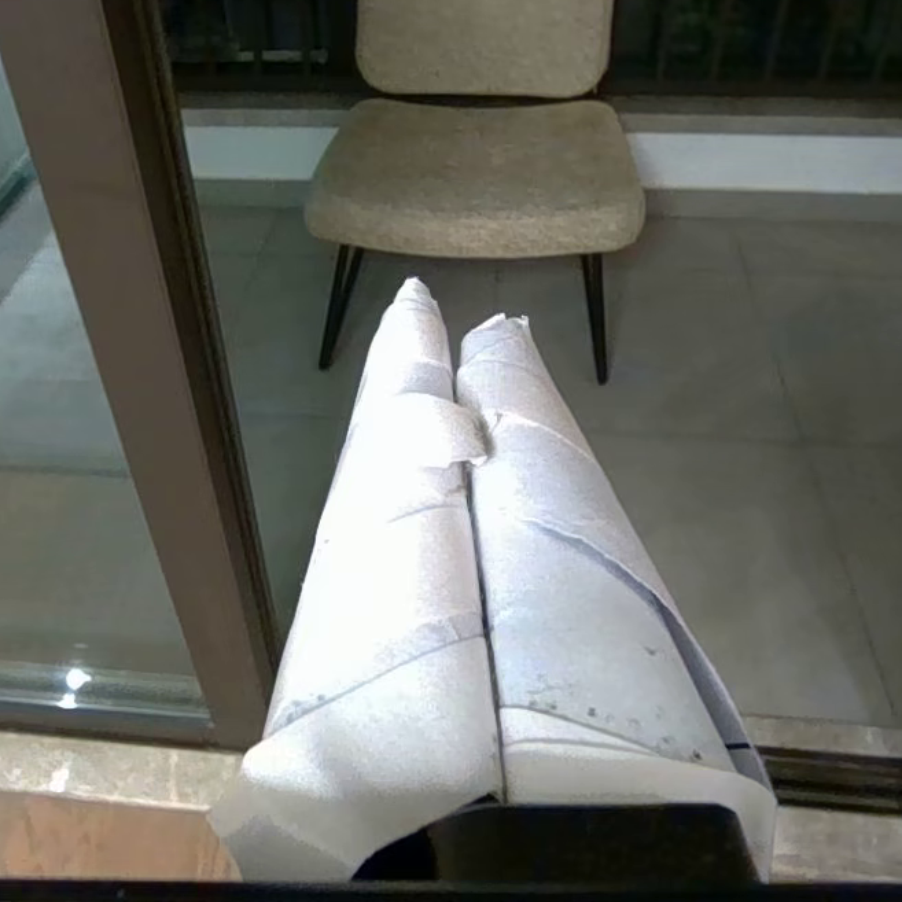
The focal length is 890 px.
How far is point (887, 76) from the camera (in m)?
2.142
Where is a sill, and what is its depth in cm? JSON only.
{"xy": [656, 114], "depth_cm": 218.6}
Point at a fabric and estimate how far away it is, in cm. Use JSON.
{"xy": [444, 183], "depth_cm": 174.2}
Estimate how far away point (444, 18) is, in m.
1.945
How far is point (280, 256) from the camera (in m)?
2.302
